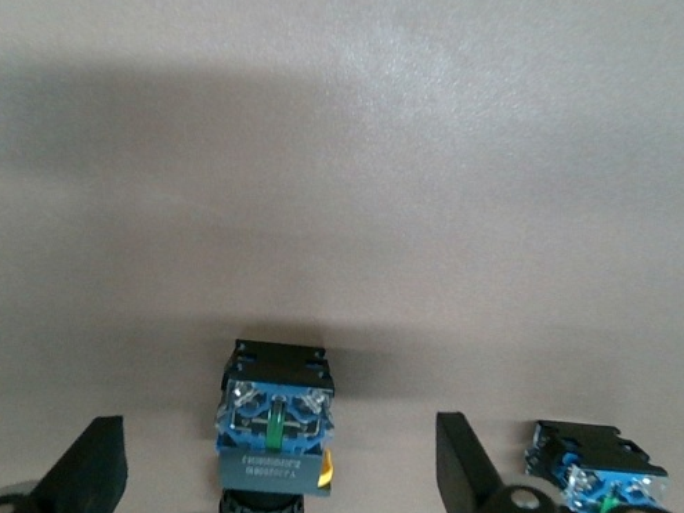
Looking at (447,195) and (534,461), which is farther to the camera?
(534,461)

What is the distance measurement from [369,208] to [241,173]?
4.3cm

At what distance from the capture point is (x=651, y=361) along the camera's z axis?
0.205 meters

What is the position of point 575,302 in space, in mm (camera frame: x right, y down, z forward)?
(82, 16, 194)

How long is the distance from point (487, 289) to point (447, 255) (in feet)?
0.065

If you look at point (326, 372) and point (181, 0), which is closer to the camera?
point (181, 0)

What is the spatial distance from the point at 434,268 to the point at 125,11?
0.126 metres

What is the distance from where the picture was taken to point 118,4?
14.8 centimetres

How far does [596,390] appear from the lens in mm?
206

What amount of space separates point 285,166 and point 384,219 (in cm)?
3.7

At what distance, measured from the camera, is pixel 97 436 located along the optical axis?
5.30 inches

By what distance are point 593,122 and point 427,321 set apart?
0.086 meters

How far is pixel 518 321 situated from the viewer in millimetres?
194

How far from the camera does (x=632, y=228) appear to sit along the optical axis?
188mm

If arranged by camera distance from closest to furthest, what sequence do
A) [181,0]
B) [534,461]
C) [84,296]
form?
[181,0]
[84,296]
[534,461]

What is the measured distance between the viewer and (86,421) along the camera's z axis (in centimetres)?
18.6

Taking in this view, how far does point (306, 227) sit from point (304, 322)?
0.034m

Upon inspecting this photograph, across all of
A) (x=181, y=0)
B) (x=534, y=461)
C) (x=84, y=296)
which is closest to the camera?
(x=181, y=0)

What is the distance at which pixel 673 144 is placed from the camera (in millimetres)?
181

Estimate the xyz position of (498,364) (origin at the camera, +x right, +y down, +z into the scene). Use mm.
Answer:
(56, 39, 198)

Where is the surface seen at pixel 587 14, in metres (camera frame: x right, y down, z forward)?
(0.076, -0.075, 0.165)

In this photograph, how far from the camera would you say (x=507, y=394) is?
0.663ft

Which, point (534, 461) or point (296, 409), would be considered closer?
point (296, 409)
